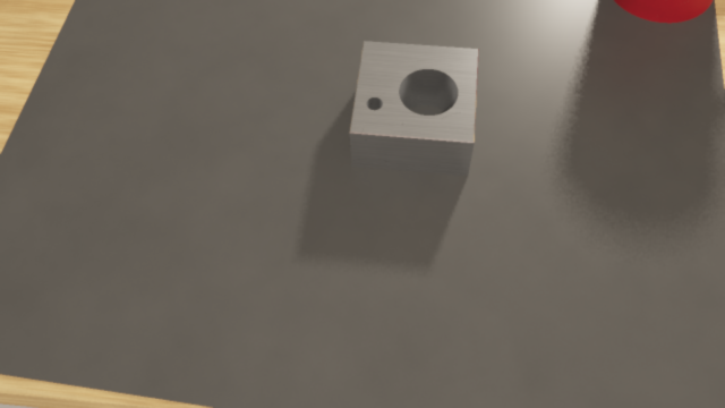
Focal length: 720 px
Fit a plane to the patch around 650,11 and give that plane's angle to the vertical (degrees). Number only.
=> 0
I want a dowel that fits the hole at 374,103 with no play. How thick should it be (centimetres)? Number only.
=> 0.8
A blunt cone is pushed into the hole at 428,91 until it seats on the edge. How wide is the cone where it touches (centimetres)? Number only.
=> 3.1
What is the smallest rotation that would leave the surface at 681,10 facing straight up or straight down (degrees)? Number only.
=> 90
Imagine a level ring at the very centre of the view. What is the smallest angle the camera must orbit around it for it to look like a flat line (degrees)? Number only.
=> 60
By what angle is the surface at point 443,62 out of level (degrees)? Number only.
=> 0
